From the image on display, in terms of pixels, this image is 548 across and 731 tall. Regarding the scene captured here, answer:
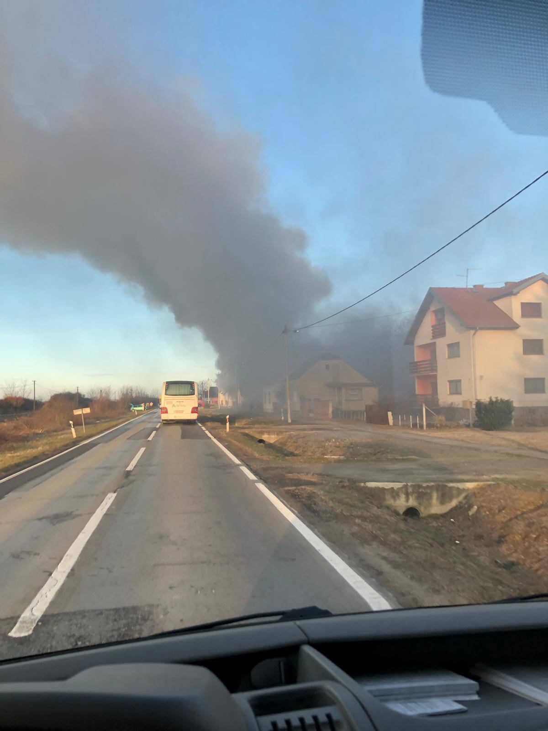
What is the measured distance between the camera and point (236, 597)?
4531mm

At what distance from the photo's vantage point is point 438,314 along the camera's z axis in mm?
35875

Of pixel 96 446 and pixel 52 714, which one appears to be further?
pixel 96 446

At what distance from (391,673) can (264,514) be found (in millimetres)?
5590

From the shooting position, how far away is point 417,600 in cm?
446

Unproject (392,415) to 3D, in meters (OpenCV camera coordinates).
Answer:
(8.08, 3.43, 34.97)

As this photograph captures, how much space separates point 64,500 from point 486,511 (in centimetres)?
759

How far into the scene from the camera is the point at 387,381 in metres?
56.9

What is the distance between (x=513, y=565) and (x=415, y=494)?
321 cm

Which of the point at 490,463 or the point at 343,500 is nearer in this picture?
the point at 343,500

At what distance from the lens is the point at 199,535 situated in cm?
675

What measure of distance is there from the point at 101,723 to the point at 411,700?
129 cm

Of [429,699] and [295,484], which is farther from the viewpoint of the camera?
[295,484]

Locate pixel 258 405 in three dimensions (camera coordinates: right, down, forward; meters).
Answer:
(-2.18, 5.45, 71.12)

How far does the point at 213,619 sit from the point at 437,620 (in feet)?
6.62

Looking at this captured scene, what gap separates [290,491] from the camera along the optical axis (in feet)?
32.9

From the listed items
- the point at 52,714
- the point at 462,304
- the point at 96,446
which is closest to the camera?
the point at 52,714

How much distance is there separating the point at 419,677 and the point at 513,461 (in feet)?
41.2

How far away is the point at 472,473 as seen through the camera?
38.0 feet

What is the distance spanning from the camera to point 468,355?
3139 cm

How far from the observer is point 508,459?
14102mm

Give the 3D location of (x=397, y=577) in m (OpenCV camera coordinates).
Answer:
(1.21, 2.08, 5.06)

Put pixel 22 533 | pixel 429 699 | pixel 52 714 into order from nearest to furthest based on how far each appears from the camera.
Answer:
pixel 52 714 < pixel 429 699 < pixel 22 533
